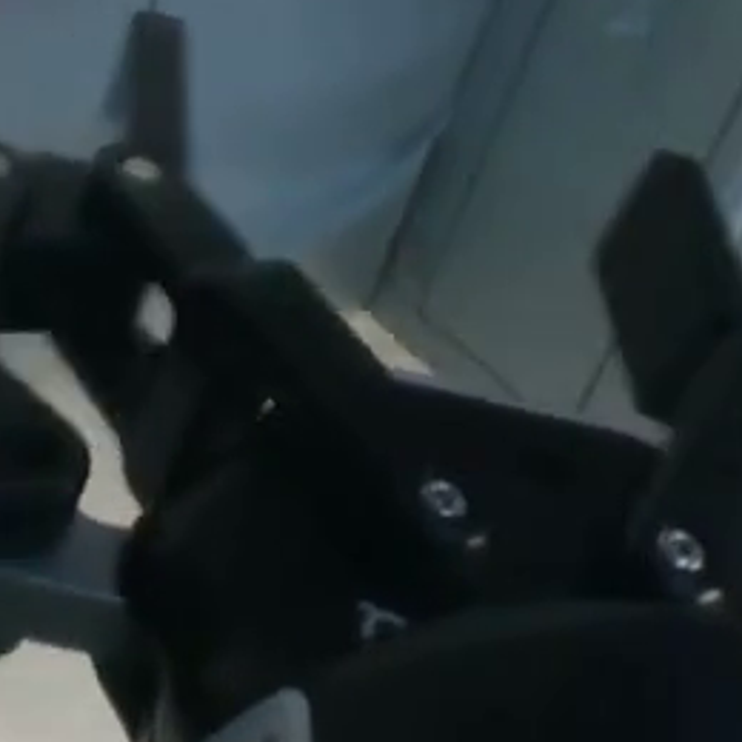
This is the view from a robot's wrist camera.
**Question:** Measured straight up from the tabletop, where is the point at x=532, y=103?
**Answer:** 27 mm

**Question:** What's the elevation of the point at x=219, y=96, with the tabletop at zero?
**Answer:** 0 mm

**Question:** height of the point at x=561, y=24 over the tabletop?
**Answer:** 26 mm

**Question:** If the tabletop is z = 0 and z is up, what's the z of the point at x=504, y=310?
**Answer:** 49 mm

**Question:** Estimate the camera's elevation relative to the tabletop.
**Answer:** 355 mm

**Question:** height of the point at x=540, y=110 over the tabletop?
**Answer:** 31 mm

